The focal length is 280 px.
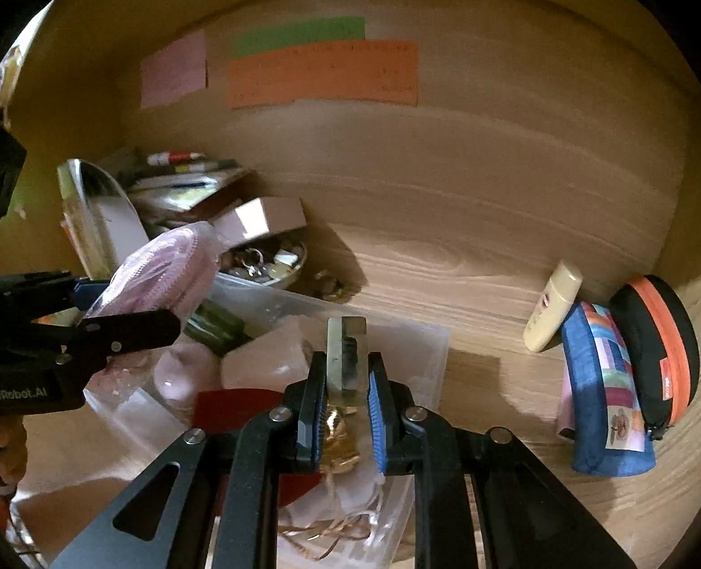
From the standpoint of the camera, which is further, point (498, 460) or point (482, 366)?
point (482, 366)

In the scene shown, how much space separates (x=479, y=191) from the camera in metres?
0.23

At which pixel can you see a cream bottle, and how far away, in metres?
(552, 309), 0.214 metres

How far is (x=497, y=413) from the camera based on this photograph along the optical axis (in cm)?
19.8

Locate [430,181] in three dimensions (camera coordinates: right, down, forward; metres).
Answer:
(0.075, -0.096, 0.239)

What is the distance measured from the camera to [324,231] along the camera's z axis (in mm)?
306

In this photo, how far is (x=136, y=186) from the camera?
24.8 cm

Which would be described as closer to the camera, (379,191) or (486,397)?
(486,397)

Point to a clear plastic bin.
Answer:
[420, 350]

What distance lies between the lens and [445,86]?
183 millimetres

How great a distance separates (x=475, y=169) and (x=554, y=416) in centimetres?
24.2

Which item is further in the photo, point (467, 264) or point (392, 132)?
point (467, 264)

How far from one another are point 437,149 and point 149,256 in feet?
0.77

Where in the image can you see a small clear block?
[347, 359]

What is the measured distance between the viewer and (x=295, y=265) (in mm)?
271

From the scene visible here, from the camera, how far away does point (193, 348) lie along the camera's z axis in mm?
196

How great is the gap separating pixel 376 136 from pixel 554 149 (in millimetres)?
168

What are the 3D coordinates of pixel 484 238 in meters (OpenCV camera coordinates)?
(0.133, -0.047, 0.252)

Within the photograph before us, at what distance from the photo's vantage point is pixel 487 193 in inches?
8.90

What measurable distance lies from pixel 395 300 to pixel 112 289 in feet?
0.91
